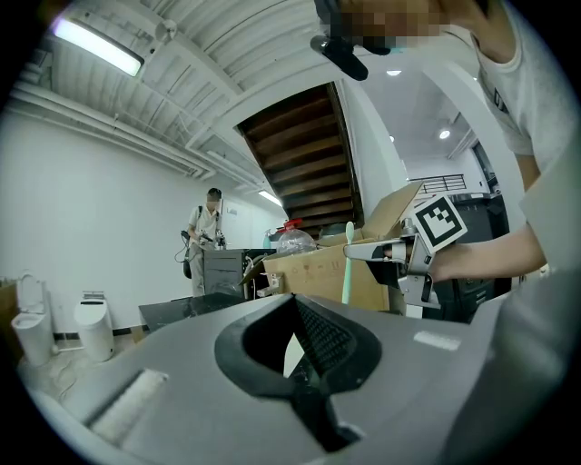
what depth is the spot at pixel [219, 174] at
(in m) Digits only.
2.58
I need to know: is the spot at pixel [413, 193] over 0.24 metres from the camera? (yes/no)
yes
Of the spot at pixel [407, 166] and the spot at pixel [342, 271], which is a longer way from the camera?
spot at pixel [407, 166]
Range to the spot at pixel [406, 281]? (in m) Digits only.
0.16
